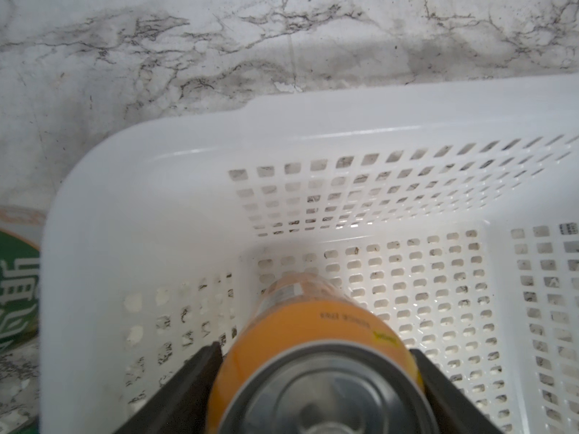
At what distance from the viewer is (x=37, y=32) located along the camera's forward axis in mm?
192

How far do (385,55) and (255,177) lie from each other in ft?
0.58

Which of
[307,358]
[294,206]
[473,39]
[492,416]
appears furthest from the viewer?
[473,39]

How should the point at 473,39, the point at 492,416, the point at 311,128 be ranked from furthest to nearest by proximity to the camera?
the point at 473,39
the point at 492,416
the point at 311,128

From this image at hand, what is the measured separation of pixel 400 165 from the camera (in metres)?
0.10

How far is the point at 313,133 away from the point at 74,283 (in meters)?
0.08

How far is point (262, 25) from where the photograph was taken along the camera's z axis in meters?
0.20

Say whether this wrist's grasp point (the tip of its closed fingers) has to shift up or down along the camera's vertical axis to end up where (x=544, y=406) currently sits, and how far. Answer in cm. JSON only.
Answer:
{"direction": "down", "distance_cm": 6.9}

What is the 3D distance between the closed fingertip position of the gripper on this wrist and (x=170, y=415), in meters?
0.05

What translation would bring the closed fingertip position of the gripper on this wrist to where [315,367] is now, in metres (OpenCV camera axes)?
(-0.001, -0.017, -0.035)

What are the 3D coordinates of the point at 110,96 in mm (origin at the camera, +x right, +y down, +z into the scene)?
(-128, -81, 188)

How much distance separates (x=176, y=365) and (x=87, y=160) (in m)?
0.08

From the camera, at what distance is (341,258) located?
0.570ft

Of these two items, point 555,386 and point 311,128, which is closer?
point 311,128

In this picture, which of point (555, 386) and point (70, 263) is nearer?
point (70, 263)

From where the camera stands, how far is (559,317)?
137 millimetres

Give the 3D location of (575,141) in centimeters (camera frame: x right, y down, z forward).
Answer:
(12.0, -3.0, 9.3)

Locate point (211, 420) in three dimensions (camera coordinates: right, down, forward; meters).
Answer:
(-0.019, 0.048, 0.062)

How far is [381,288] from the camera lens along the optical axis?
173 millimetres

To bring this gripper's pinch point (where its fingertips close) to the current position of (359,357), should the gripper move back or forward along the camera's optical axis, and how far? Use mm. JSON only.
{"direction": "back", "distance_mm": 35}

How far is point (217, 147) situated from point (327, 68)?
0.15 metres

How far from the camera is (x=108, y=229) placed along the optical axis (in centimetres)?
7.8

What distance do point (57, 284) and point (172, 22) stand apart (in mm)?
200

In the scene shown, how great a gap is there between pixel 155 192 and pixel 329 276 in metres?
0.12

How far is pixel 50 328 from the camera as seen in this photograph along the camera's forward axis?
0.230 feet

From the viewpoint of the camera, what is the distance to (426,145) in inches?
3.54

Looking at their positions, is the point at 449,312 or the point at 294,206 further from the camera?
the point at 449,312
